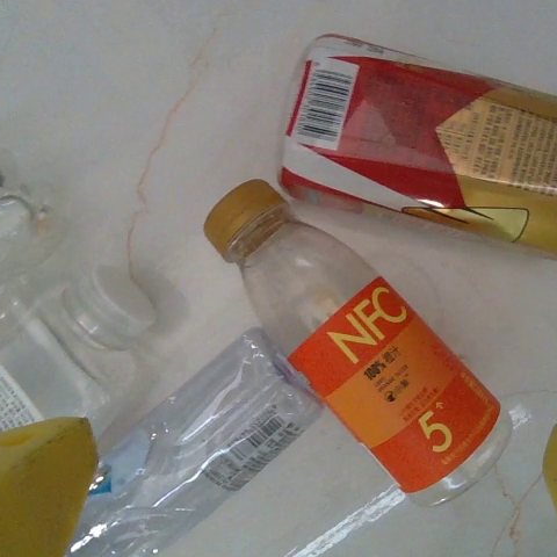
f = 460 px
**Sweeping sideways from the photo's centre, which direction gets you to the edge without ever passing the gold bottle at pixel (467, 145), right or left?
A: left B: right**
A

**In the camera image, which one lacks the other on its left side: the NFC bottle at pixel (391, 383) or the crumpled bottle at pixel (194, 447)?
A: the crumpled bottle B: the NFC bottle**
A

**On which side of the crumpled bottle at pixel (194, 447), right or left as the camera sees it, should a brace go so it doesn't tip when the gripper pulls it sideways?
A: left B: right**
B

**Which of the NFC bottle at pixel (391, 383) or the gold bottle at pixel (467, 145) has the larger y coordinate if y increases upward in the image?
A: the gold bottle B: the NFC bottle**
A

